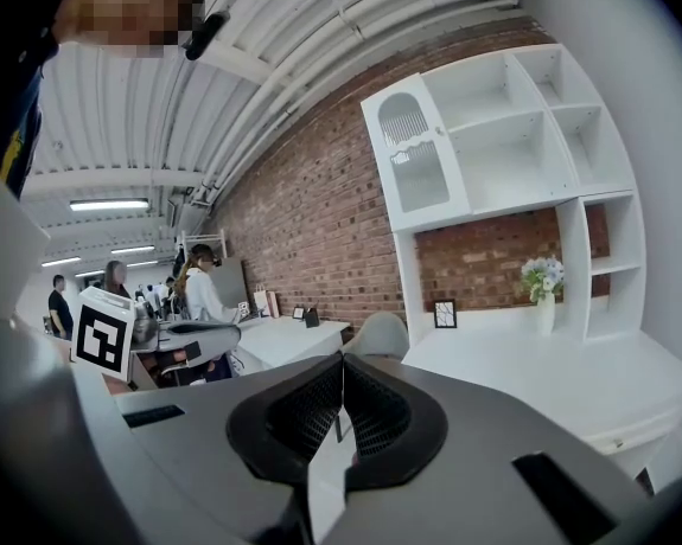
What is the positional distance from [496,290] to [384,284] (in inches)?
23.99

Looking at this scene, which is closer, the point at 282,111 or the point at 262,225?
the point at 282,111

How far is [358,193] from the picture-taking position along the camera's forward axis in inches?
41.77

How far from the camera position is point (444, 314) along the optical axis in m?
0.796

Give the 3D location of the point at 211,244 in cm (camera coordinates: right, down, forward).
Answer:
(-191.7, -39.6, 233.5)

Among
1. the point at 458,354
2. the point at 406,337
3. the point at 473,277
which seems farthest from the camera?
the point at 406,337

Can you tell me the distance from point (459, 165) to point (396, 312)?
833mm

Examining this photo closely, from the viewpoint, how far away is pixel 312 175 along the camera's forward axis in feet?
4.114

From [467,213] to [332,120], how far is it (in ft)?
3.879

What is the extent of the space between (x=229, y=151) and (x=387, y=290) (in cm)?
206.2

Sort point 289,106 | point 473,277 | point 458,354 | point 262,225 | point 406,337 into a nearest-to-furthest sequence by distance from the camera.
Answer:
1. point 458,354
2. point 473,277
3. point 406,337
4. point 289,106
5. point 262,225

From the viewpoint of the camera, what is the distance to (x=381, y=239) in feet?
3.389

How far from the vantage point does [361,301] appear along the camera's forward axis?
3.912ft

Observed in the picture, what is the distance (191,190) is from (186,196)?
0.521 feet

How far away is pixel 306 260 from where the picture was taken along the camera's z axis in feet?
4.713

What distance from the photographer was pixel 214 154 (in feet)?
5.747

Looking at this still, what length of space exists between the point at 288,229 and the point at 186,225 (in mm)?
2956

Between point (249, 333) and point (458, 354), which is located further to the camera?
point (249, 333)

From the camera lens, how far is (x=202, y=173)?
1.971 metres

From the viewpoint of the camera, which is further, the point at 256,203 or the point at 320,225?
the point at 256,203

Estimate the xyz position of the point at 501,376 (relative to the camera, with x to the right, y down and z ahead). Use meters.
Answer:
(0.472, 0.318, 0.383)

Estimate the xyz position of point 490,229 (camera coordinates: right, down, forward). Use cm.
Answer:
(70.2, -19.9, 67.7)

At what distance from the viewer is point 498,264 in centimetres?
67.9
